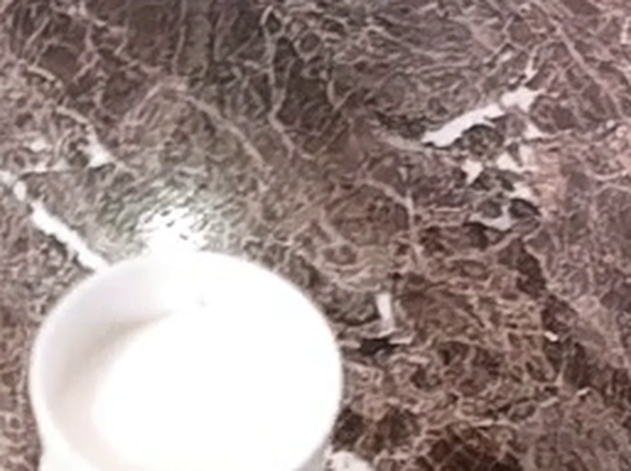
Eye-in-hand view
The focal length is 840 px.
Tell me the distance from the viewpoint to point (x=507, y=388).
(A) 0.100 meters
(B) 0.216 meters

(B)

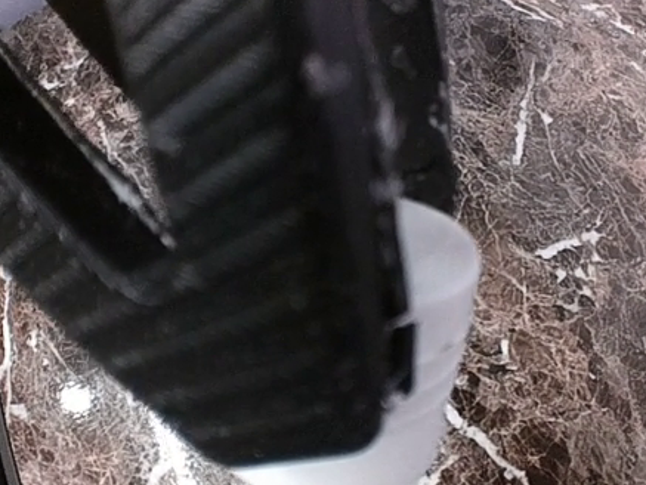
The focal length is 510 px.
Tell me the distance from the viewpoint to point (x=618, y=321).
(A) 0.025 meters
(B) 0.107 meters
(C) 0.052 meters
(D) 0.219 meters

(D)

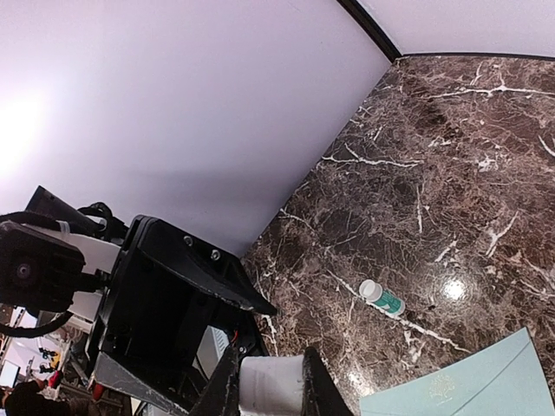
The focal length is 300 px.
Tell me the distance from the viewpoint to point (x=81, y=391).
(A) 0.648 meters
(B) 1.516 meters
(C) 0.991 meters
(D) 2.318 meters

(D)

